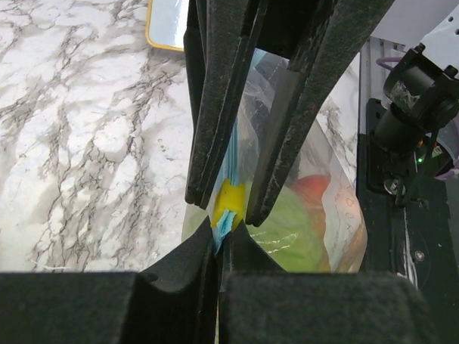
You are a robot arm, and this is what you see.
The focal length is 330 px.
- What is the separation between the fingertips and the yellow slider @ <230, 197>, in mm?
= 36
